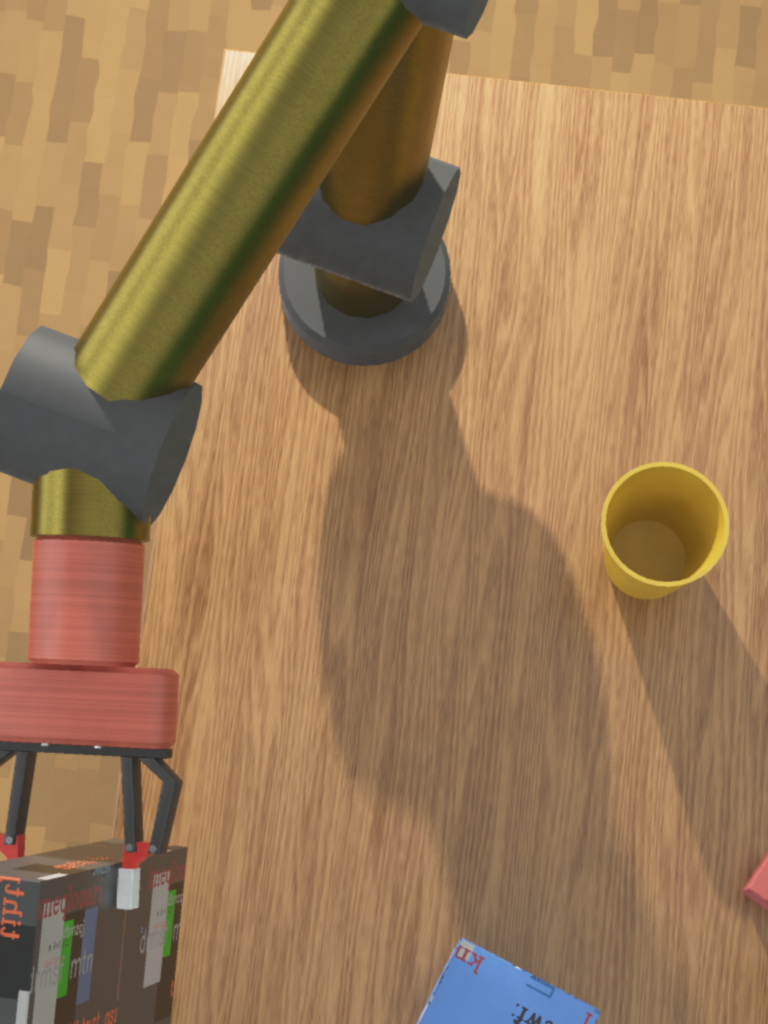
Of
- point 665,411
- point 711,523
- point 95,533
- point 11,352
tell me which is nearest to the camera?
point 95,533

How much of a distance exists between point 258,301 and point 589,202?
0.26 m

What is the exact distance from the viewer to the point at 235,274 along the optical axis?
4.305ft

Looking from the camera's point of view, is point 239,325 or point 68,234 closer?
point 239,325

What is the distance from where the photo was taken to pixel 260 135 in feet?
4.19

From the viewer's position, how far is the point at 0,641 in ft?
7.89

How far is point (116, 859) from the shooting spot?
136.6cm

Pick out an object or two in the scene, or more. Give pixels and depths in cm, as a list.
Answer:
- cup [662, 529]: 160.2 cm

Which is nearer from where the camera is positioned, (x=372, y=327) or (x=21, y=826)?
(x=21, y=826)

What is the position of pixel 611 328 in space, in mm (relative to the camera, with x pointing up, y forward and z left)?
(136, 1643, -169)

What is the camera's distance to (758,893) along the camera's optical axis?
1511mm

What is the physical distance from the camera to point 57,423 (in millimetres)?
1333

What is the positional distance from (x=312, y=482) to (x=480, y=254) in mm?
216

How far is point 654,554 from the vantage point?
1.60 m

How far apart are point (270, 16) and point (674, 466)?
125.3 cm

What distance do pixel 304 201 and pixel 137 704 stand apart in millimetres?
318

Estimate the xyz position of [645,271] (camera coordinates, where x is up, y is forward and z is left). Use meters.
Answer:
(0.179, 1.654, -0.195)

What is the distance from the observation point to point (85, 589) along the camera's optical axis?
133.8cm
